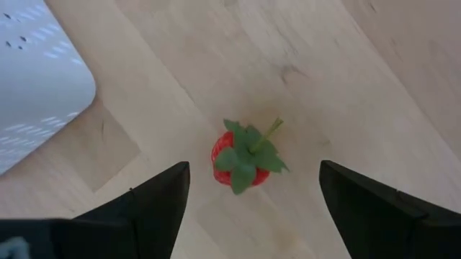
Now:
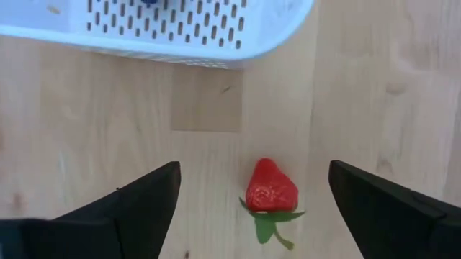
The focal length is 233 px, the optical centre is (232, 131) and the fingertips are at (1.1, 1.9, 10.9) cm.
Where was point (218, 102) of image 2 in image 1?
[106, 141]
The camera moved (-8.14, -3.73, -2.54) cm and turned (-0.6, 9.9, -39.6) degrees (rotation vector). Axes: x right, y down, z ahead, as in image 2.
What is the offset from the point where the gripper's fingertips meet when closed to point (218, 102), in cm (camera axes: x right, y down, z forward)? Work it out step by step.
Same point in image 1: (106, 141)
Lens distortion: small
Corrected for the turn = (106, 141) rotated by (0.6, -9.9, 39.6) degrees = (78, 33)
Disparity in x = 78 - 218 = -140 px
Pixels from centre = 78 - 232 = -154 px
Depth = (focal length * move right - pixels from centre * move ahead) / disparity = (233 * (-8.14) - (-154) * (-2.54)) / (-140) = (-1896.62 - 391.16) / (-140) = -2287.78 / (-140) = 16.3 cm
Right of the camera = (x - centre x) * depth / focal length = (218 - 232) * 16.3 / 233 = -1.0 cm
Down from the camera = (y - centre y) * depth / focal length = (102 - 131) * 16.3 / 233 = -2.0 cm
Offset = (right, down, depth) - fingertips = (-1.0, -2.0, 16.3) - (1.1, 1.9, 10.9) = (-2.1, -3.9, 5.4) cm
Between the fingers? no
